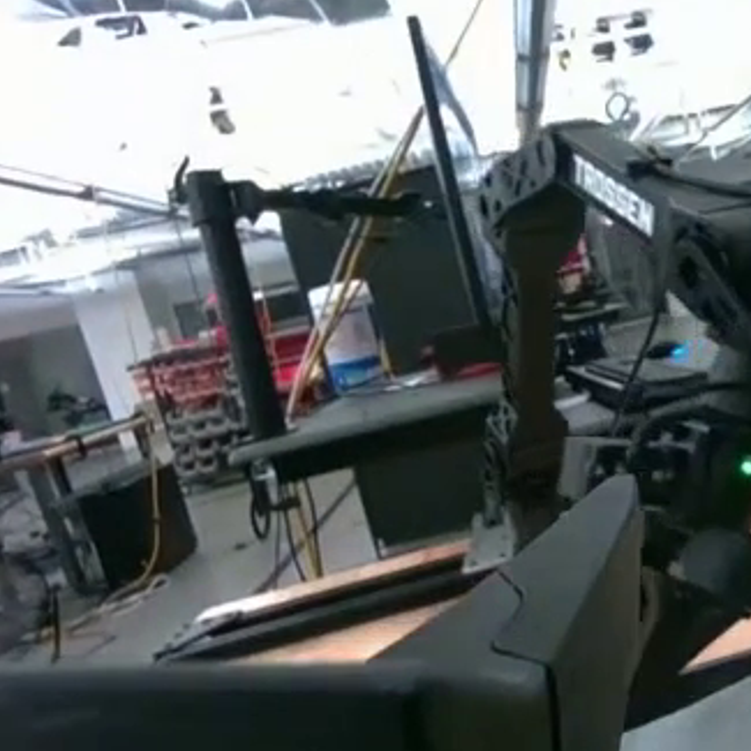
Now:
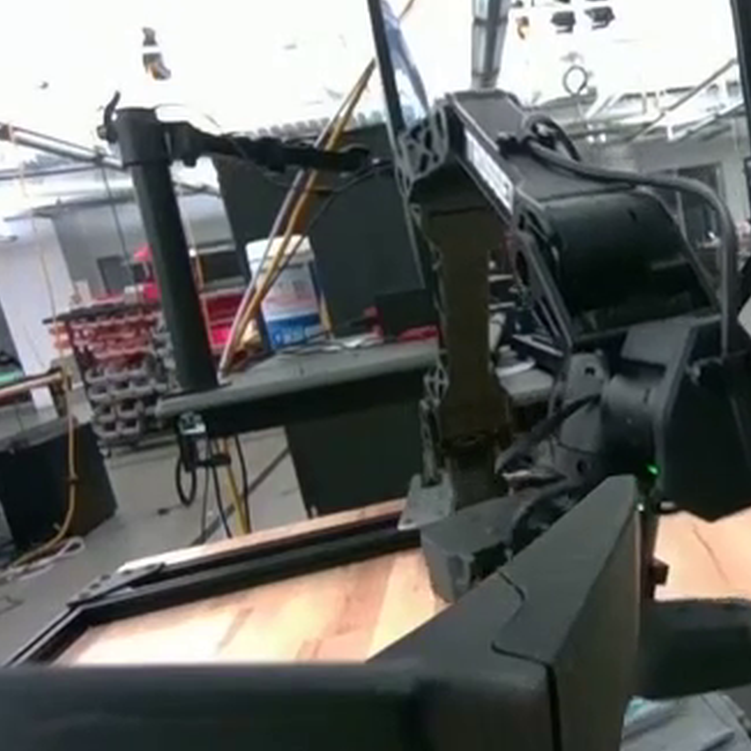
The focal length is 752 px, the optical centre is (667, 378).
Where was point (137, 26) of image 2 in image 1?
[204, 86]
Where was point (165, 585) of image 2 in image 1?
[243, 634]
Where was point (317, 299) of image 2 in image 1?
[377, 341]
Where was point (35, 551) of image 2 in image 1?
[125, 588]
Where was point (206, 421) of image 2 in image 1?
[277, 467]
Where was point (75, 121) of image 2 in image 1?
[150, 176]
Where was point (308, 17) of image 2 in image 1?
[361, 64]
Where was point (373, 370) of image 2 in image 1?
[435, 410]
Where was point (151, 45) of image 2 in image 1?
[217, 102]
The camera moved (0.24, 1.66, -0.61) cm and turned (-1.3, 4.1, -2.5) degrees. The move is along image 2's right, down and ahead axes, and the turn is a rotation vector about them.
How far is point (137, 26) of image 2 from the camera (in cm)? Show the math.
Match in image 1: (204, 86)
Lens distortion: too large to triangulate
Depth: about 394.3 cm
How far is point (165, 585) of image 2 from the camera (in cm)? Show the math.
Match in image 1: (243, 634)
Lens distortion: too large to triangulate
Depth: about 70.6 cm
